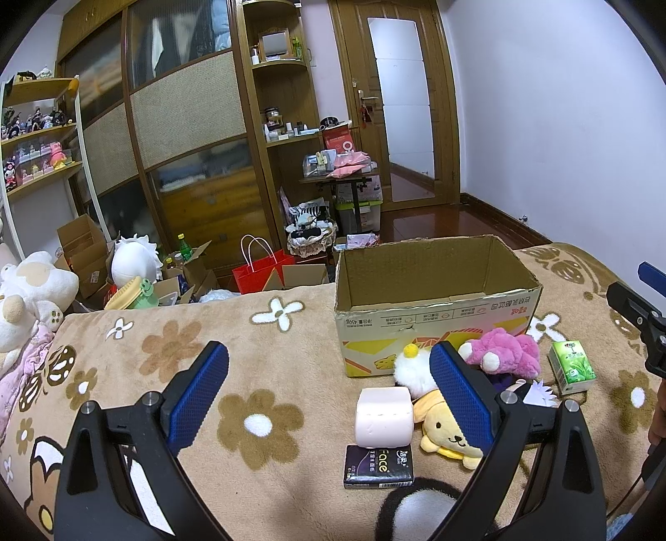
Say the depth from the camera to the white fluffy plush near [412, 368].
24.6 cm.

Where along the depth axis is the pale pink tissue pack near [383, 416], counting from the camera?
19.0 cm.

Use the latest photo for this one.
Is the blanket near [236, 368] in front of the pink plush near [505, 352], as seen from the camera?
No.

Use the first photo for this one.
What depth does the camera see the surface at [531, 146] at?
105.5 cm.

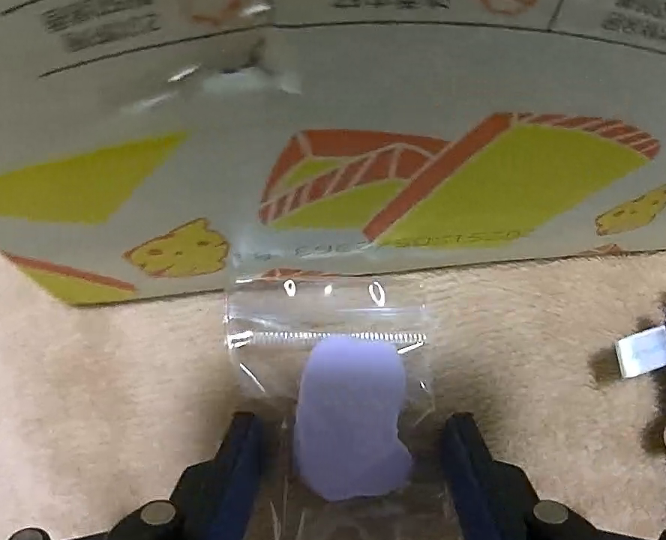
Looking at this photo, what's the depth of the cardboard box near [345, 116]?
8.4 cm.

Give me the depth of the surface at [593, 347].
13.9 cm.

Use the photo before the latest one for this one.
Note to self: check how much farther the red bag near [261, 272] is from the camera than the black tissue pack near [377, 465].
71.2 cm.

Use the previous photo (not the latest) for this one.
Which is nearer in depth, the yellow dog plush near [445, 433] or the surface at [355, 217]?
The yellow dog plush near [445, 433].

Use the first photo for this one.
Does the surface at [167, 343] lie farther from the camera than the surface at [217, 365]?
Yes.

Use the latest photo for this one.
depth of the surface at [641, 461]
12.0 cm.

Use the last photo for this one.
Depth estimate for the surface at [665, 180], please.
10.5 cm.

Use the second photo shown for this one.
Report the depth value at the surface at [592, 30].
6.3 cm.

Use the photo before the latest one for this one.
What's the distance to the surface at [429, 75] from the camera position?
145.9 cm.

